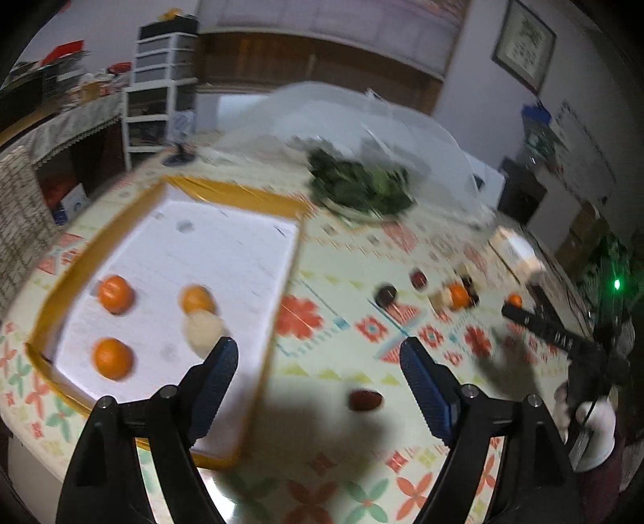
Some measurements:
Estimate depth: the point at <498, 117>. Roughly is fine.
I'd estimate 107 cm.
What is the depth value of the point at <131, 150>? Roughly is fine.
The depth is 105 cm.
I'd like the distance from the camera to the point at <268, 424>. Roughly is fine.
Roughly 17 cm.
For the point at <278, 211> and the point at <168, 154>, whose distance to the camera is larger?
Probably the point at <168, 154>.
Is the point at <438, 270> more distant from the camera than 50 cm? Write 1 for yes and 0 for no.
0
